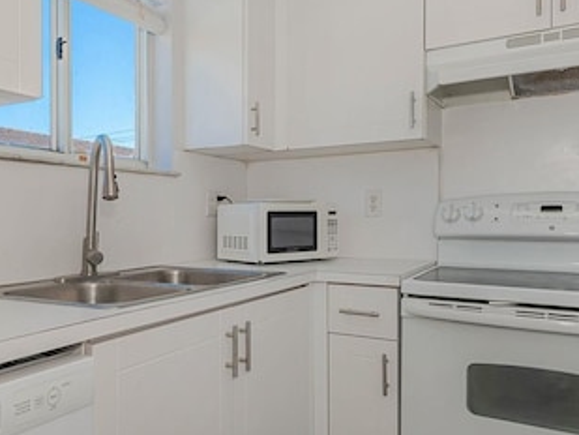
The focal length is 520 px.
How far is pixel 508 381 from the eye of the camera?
5.32ft

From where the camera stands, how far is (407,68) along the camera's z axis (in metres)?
2.09

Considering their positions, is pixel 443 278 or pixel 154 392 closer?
pixel 154 392

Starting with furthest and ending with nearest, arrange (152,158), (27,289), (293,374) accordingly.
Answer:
(152,158) → (293,374) → (27,289)

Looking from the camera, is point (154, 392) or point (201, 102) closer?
point (154, 392)

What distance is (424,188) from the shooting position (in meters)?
2.38

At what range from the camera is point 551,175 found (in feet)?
7.17

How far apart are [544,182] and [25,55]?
1.93 meters

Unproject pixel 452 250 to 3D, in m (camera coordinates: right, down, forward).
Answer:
(0.67, 0.14, 2.29)

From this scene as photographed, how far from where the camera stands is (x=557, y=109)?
2185 millimetres

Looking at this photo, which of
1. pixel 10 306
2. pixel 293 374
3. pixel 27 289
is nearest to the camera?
pixel 10 306

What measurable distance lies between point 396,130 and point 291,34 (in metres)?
0.65

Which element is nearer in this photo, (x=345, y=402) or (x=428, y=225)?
(x=345, y=402)

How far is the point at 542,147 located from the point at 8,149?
6.49ft

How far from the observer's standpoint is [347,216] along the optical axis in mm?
2537

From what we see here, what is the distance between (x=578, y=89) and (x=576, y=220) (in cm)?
52

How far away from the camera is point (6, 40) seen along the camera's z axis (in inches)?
45.3

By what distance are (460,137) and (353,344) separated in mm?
1039

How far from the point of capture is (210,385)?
134cm

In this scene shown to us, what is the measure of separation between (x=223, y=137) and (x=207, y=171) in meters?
0.29

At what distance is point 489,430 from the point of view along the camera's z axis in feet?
5.32

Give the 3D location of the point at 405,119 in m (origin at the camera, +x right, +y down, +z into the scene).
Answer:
(0.44, -0.38, 2.09)

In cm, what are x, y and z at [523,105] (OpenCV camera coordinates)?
(93, -45, 223)
